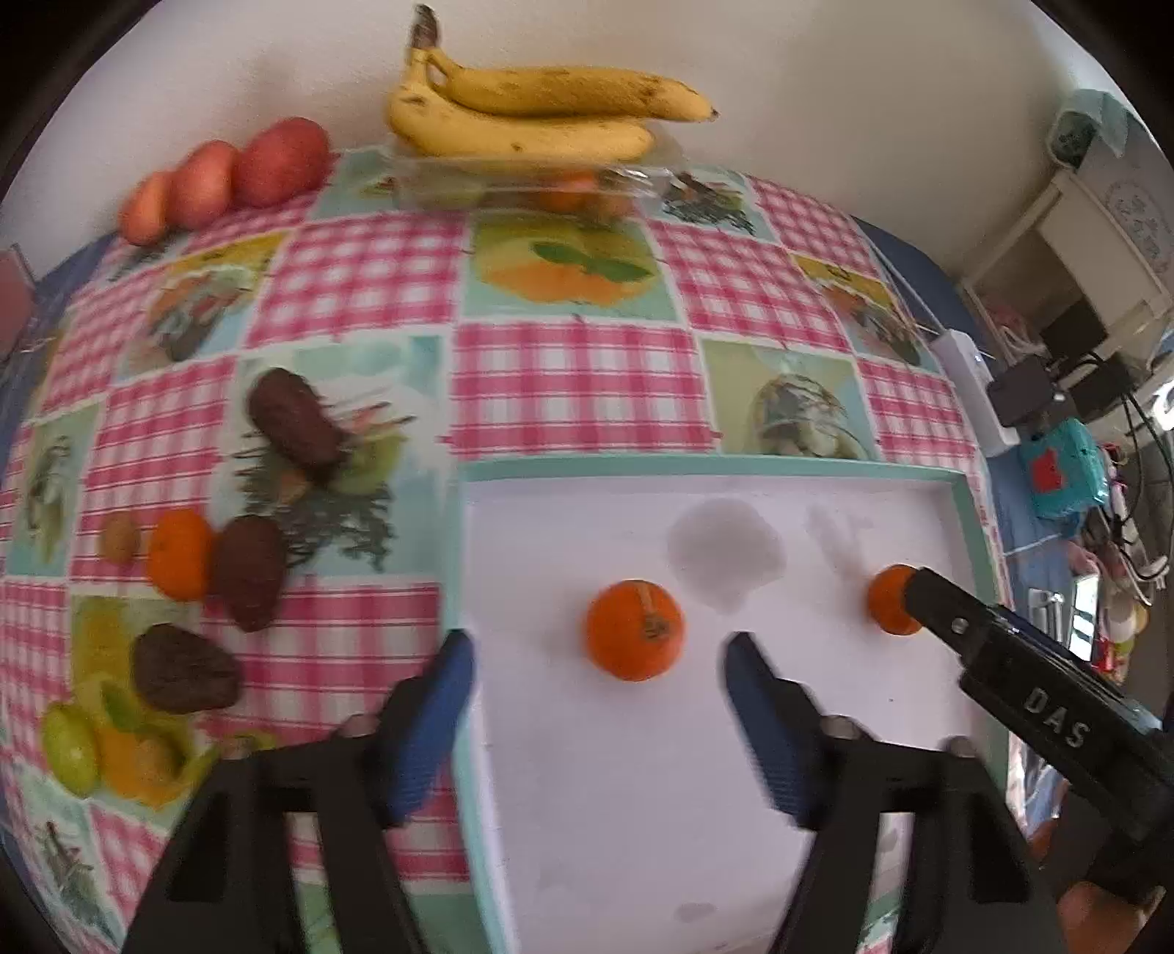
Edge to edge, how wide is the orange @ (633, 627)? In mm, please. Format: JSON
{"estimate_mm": 35}
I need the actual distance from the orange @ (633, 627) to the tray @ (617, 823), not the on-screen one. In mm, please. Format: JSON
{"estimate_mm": 83}
